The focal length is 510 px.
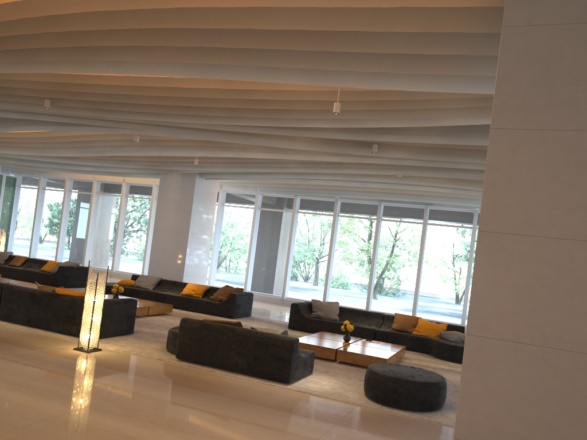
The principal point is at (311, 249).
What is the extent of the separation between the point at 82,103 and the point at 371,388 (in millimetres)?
6461

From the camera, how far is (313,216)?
16169 mm

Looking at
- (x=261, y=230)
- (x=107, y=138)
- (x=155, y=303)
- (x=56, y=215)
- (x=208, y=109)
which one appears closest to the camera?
(x=208, y=109)

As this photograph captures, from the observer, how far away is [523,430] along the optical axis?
2910mm

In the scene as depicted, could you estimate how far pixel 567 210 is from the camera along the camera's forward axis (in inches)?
114

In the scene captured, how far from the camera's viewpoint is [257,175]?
13.3 metres

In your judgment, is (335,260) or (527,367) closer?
(527,367)

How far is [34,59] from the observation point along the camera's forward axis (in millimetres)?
6275

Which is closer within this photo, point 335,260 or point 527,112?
point 527,112

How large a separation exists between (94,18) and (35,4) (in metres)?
0.69

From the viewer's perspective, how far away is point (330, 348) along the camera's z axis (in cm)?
794

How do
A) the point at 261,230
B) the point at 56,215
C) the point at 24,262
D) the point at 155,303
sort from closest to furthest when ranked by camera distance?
the point at 155,303
the point at 24,262
the point at 261,230
the point at 56,215

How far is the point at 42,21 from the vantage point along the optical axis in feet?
18.9

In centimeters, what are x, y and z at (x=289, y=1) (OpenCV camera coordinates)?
(-20, -226, 463)

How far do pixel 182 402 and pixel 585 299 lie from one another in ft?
12.5

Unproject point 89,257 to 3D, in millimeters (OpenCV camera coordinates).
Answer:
(-8396, 310, 19229)

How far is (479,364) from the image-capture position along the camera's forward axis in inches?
119

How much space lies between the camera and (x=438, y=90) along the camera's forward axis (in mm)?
5385

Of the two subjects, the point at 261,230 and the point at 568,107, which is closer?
the point at 568,107

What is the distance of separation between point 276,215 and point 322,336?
321 inches

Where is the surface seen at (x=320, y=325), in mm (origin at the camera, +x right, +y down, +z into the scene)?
(189, 1593, 10598)

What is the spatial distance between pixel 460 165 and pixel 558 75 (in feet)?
20.4

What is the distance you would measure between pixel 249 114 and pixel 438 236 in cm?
865
